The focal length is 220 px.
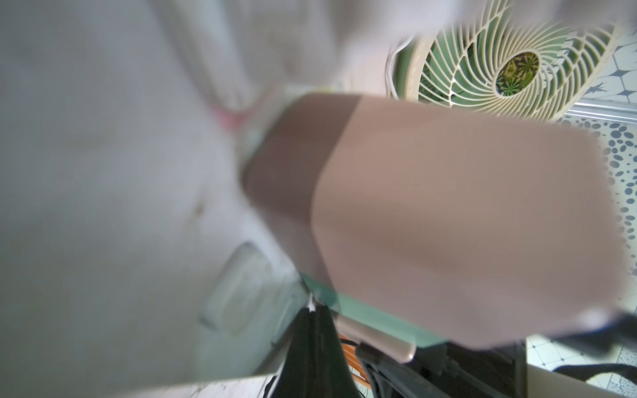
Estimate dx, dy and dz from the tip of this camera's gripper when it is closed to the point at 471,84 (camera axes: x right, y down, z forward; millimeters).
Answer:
(188, -175, 173)

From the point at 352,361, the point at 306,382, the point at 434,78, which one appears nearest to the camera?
the point at 306,382

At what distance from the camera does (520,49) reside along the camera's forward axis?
242 mm

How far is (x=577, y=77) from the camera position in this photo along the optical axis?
273 mm

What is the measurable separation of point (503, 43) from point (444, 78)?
5.9cm

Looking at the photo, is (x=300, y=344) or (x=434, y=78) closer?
(x=300, y=344)

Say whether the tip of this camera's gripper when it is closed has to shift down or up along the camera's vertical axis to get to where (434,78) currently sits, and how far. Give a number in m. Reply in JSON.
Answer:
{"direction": "up", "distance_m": 0.183}

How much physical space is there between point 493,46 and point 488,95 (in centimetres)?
5.1

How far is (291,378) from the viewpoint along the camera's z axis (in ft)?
0.202

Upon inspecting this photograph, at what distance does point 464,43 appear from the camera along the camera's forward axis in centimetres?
24.5

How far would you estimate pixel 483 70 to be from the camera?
257 mm

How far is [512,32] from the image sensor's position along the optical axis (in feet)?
0.775

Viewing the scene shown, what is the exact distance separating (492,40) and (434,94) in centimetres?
6.9

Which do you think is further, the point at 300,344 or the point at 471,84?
the point at 471,84

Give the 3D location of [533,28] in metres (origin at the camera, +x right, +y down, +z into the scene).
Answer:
(0.230, -0.164, 0.234)

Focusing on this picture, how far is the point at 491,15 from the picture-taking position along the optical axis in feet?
0.749

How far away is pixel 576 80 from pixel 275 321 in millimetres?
430

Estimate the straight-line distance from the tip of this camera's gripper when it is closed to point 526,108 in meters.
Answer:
0.367

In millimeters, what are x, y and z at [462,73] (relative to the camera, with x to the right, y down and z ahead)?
(173, -133, 262)

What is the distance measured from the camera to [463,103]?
11.14 inches

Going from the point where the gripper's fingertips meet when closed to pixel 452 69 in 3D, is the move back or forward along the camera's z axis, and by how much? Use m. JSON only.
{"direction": "forward", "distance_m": 0.166}

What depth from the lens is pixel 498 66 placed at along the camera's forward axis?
0.827ft

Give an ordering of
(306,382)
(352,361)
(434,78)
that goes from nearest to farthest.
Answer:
1. (306,382)
2. (352,361)
3. (434,78)

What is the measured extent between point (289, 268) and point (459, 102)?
0.309 m

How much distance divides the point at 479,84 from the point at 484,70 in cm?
1.5

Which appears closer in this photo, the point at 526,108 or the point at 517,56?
the point at 517,56

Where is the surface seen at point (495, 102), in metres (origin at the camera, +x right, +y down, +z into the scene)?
(0.225, -0.108, 0.278)
